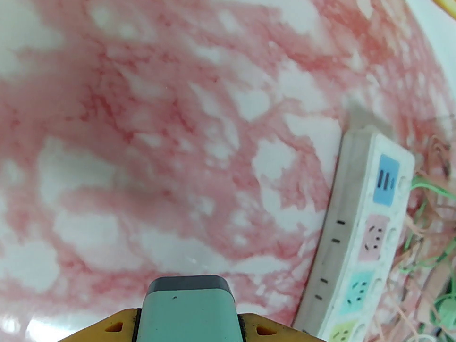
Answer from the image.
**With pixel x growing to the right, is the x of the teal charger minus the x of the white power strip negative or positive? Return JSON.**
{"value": "negative"}

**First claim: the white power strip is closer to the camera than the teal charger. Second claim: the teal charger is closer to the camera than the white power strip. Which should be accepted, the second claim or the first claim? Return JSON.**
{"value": "the second claim"}

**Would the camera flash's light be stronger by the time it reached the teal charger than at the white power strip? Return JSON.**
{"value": "yes"}

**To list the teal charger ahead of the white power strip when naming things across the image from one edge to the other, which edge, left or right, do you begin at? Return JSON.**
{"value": "left"}

